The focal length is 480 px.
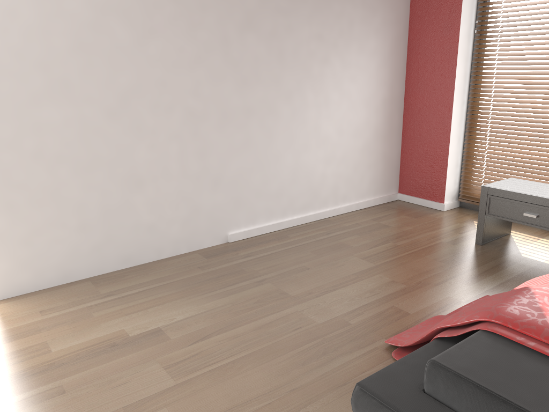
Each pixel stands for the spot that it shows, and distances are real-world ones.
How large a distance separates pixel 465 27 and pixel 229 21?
1.96m

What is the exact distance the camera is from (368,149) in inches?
163

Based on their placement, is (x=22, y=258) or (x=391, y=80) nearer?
(x=22, y=258)

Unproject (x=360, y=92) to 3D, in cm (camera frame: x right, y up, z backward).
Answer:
(71, 94, -394)

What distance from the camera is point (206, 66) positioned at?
10.0ft

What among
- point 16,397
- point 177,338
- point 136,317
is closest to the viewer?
point 16,397

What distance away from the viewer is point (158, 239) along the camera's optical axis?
312 cm

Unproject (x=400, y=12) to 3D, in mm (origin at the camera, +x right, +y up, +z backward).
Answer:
(1070, 1642, -4029)

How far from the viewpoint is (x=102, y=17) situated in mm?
2623

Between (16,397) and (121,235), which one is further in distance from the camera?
(121,235)

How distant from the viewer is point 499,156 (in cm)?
388

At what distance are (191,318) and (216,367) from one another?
0.45 meters

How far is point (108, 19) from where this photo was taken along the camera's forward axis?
2640 mm

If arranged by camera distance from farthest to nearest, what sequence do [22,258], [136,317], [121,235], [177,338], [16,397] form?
[121,235] → [22,258] → [136,317] → [177,338] → [16,397]

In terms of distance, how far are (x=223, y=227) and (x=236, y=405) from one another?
5.74ft

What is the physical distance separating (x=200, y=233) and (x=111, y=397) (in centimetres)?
158

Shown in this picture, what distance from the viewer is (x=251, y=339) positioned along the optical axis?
2.20 metres

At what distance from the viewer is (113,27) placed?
267cm

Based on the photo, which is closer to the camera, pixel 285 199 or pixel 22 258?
pixel 22 258

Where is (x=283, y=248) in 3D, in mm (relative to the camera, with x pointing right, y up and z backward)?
(66, -298, -3322)

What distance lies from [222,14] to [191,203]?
1.24m

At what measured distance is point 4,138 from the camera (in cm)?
246

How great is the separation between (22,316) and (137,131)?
47.3 inches
